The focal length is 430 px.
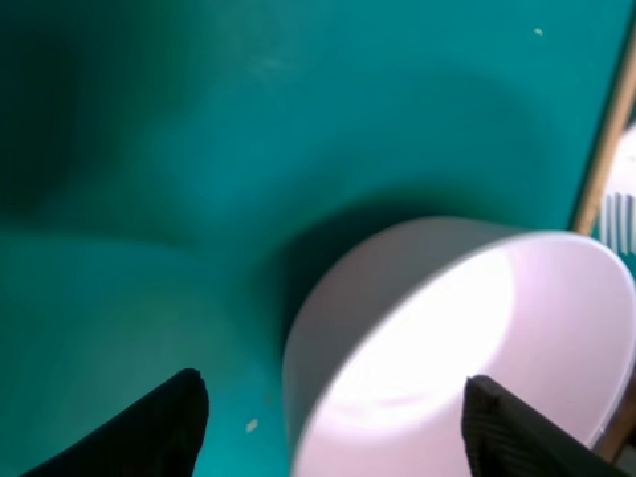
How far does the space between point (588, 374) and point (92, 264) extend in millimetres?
163

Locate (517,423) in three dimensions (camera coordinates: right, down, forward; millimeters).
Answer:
(33, 30, 68)

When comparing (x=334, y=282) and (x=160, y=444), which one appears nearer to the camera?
(x=160, y=444)

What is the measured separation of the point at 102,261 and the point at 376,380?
0.103 meters

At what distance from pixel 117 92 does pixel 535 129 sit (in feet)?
0.436

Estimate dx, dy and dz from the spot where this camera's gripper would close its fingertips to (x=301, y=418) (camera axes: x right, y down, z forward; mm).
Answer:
(-7, 9, 8)

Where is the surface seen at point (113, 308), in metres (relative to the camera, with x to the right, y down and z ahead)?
(-0.057, 0.019, 0.121)

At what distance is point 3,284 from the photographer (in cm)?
10.9

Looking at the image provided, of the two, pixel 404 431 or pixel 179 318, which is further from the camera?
pixel 404 431

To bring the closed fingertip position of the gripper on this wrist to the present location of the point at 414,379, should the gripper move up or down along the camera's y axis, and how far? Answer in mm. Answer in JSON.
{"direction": "down", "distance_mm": 22}

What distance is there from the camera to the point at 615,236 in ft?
0.578

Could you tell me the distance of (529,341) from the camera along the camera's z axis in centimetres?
16.1

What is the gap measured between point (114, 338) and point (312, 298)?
5.8 cm

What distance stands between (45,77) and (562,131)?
0.161 metres

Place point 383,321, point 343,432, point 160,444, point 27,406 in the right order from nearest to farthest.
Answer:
point 160,444 → point 383,321 → point 27,406 → point 343,432

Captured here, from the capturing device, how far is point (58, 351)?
0.120 metres

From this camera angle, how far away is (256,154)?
4.68 inches

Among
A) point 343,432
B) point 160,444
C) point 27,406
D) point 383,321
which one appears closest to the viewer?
point 160,444

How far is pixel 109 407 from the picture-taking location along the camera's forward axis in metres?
0.132

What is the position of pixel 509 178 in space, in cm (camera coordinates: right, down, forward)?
(7.0, -2.2, 15.3)

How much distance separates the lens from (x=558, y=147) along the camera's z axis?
156mm

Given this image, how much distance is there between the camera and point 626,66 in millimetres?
149

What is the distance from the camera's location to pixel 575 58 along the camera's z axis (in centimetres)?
14.4

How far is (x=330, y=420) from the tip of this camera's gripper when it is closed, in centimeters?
7.1

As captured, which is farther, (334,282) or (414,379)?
(414,379)

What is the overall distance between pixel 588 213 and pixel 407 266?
0.105 metres

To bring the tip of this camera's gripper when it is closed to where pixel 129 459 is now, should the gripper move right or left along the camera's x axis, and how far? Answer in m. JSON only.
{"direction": "left", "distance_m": 0.030}
